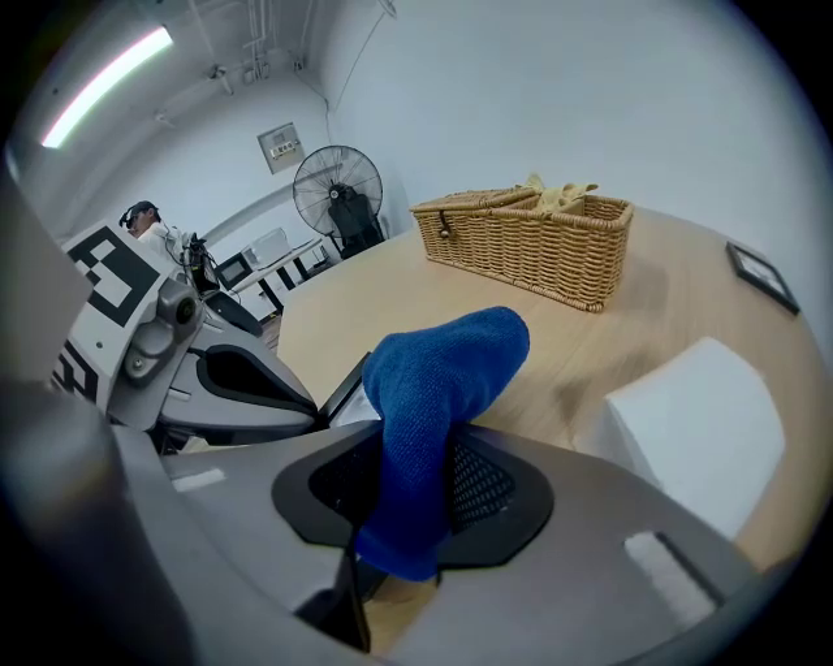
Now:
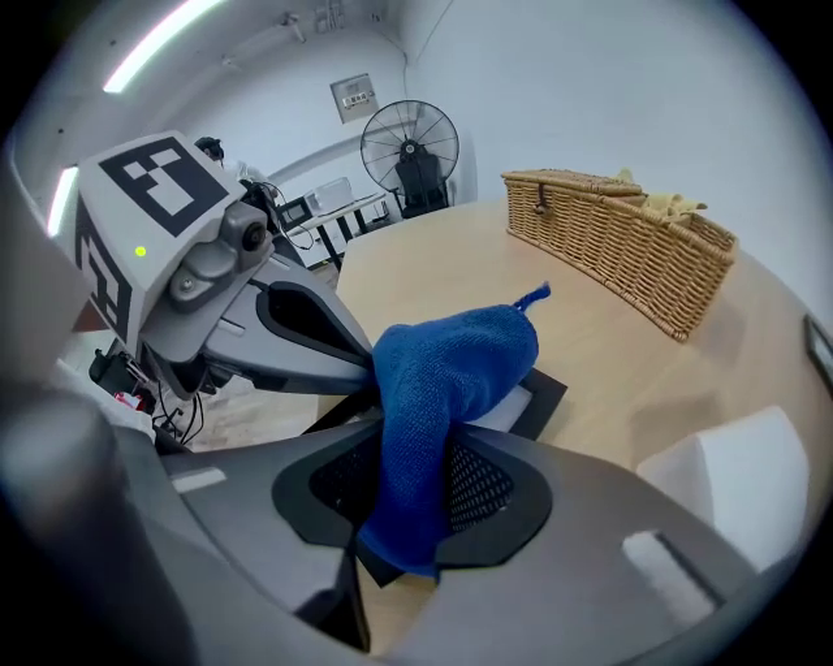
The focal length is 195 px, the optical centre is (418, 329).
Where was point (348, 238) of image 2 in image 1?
[290, 287]
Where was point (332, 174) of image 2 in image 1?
[267, 226]
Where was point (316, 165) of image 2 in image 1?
[251, 219]
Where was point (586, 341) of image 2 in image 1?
hidden
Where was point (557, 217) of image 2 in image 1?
[461, 237]
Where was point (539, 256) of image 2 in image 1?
[456, 274]
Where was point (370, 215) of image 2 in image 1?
[310, 261]
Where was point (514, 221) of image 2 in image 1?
[430, 248]
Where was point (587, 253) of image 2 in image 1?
[492, 261]
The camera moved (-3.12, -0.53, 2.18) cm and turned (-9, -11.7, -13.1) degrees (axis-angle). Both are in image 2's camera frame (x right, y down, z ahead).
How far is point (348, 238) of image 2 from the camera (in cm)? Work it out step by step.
Same point in image 1: (290, 287)
Lens distortion: too large to triangulate
Depth ≈ 157.5 cm
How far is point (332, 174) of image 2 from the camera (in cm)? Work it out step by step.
Same point in image 1: (267, 226)
Lens distortion: too large to triangulate
Depth ≈ 200.8 cm
